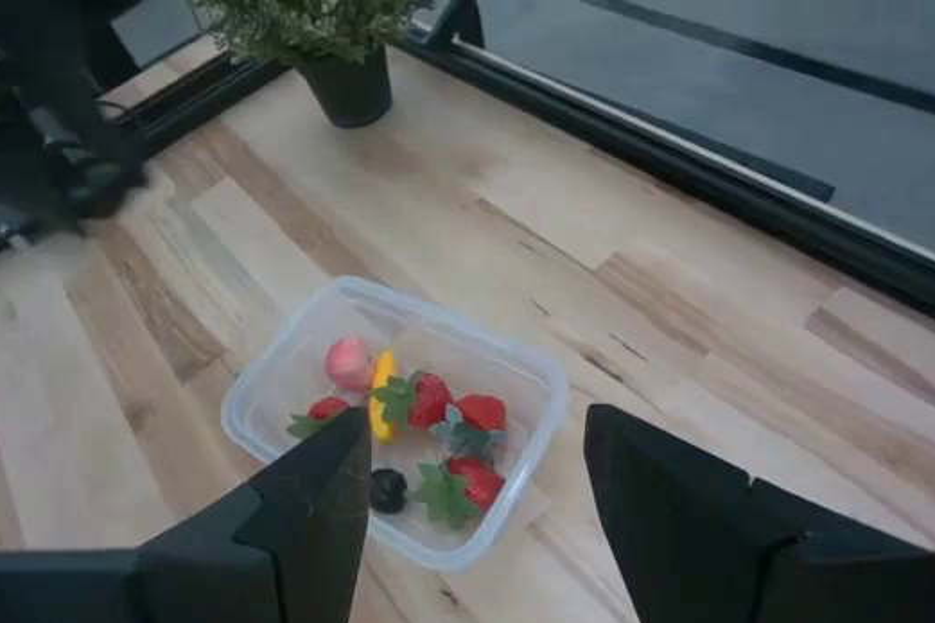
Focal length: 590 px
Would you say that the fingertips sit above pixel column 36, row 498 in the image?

yes

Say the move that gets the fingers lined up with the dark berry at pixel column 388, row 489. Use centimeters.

left by 3.0cm, down by 14.0cm

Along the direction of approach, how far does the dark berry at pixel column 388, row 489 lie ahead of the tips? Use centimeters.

around 17.3cm

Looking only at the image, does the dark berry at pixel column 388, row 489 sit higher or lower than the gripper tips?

lower

